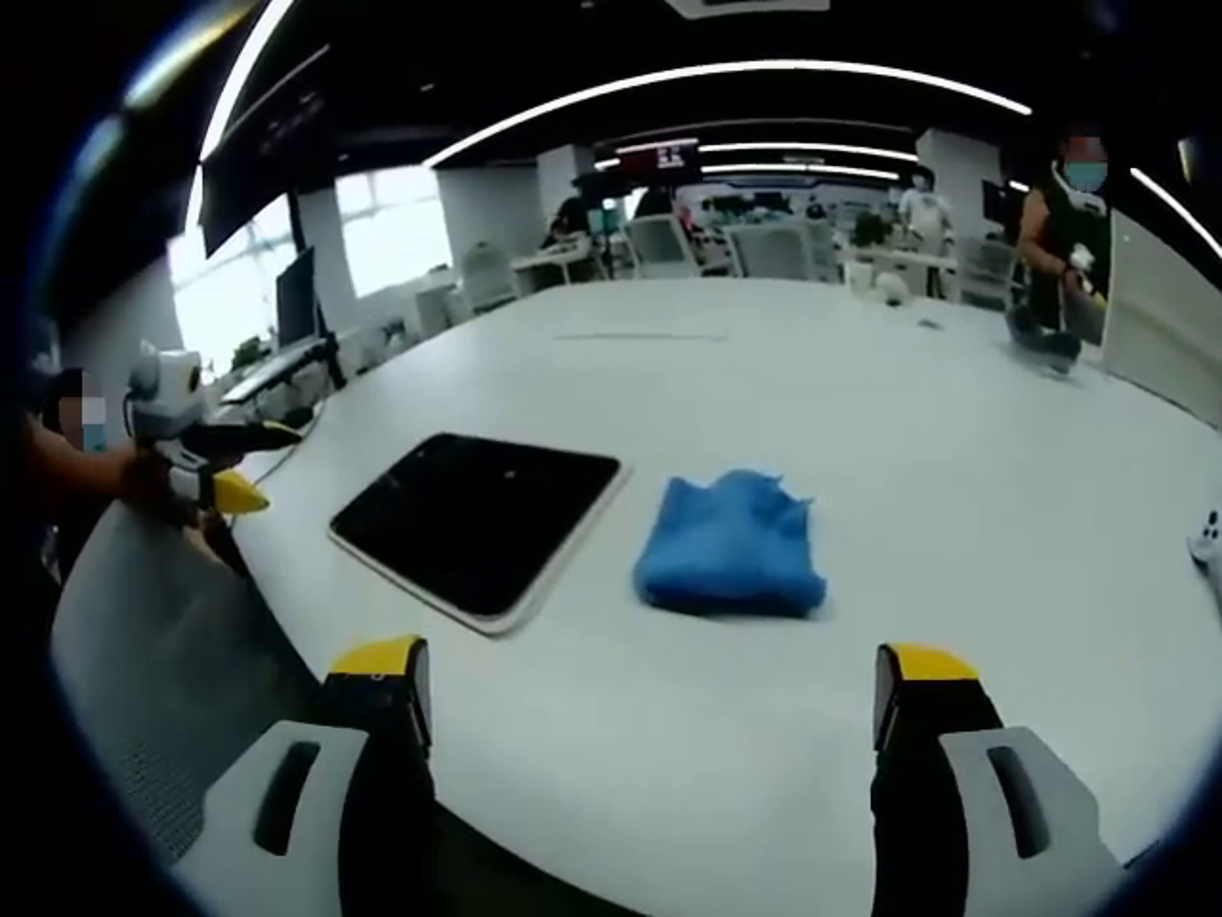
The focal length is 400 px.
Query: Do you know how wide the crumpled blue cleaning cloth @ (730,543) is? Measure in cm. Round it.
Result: 9 cm
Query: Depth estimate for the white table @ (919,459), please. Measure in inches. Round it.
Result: 10 in
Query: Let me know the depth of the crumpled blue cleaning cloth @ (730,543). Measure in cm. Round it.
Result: 19 cm
